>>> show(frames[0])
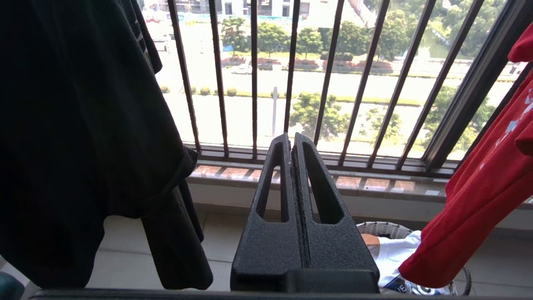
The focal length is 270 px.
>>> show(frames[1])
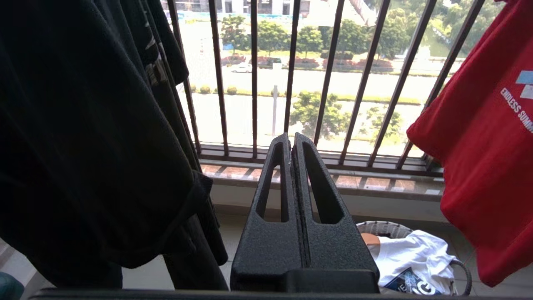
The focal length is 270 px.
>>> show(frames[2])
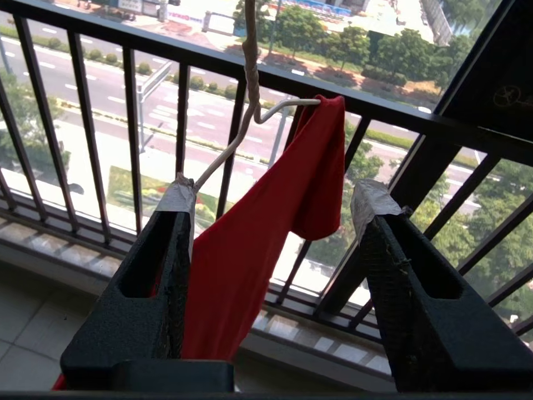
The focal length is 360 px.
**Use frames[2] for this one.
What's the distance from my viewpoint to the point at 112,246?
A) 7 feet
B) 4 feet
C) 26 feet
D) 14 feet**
B

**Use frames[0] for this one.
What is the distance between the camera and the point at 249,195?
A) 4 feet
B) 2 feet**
A

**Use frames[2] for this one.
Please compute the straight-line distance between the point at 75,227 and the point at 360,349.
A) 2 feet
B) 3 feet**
B

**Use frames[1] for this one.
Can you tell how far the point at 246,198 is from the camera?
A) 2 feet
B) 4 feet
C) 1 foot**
B

